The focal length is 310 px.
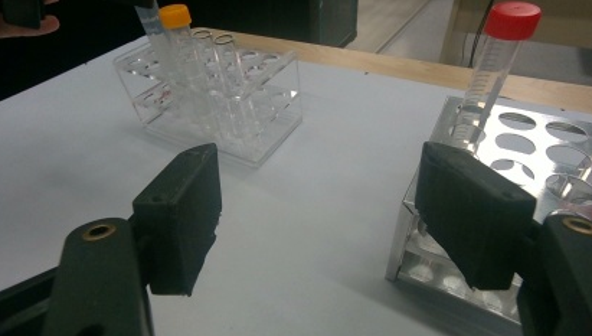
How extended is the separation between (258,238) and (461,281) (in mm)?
130

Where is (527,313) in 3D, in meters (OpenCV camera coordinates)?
(0.048, 0.030, 0.064)

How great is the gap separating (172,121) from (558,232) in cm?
34.0

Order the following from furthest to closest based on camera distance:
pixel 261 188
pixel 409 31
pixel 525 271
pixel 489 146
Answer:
1. pixel 409 31
2. pixel 261 188
3. pixel 489 146
4. pixel 525 271

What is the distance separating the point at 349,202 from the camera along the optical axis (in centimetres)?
24.0

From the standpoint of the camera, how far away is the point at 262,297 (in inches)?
7.50

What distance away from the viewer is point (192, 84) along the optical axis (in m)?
0.254

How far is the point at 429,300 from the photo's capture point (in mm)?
182

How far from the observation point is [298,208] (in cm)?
24.0

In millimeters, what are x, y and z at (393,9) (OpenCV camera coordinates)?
(819, -1325, 2599)

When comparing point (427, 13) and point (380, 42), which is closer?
point (380, 42)

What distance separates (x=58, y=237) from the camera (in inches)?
9.25

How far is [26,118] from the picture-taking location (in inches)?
14.41

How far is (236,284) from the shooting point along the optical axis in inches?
7.78

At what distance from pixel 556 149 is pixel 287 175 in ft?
0.586

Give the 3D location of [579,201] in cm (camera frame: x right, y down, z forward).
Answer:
(12.3, 1.4, 13.4)

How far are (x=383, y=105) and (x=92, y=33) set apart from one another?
2.821 ft

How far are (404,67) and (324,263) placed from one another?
334mm

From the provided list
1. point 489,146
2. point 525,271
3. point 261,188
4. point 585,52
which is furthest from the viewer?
point 585,52

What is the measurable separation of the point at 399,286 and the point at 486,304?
0.045 metres

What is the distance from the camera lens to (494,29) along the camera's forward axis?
14.8cm

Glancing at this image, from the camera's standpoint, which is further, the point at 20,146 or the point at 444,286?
the point at 20,146

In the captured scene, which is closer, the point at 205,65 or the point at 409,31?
the point at 205,65
